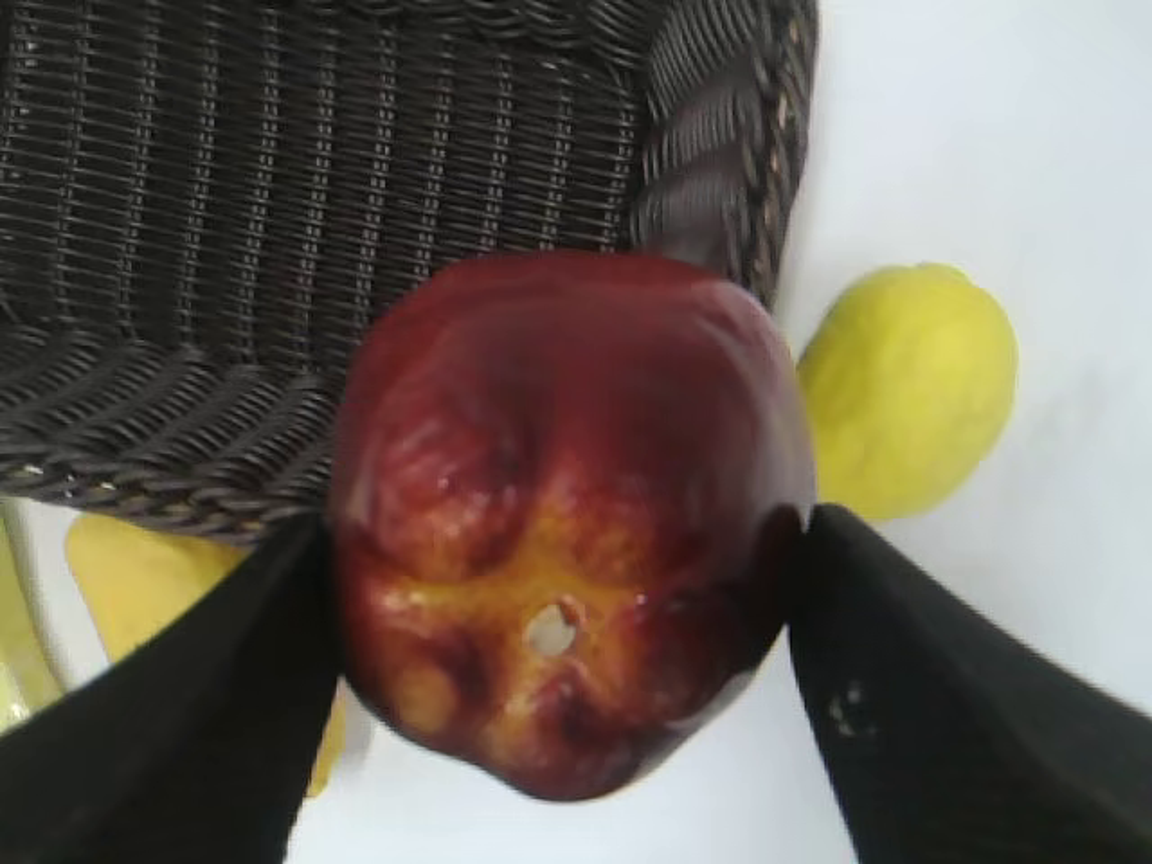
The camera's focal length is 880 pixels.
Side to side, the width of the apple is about 57 mm.
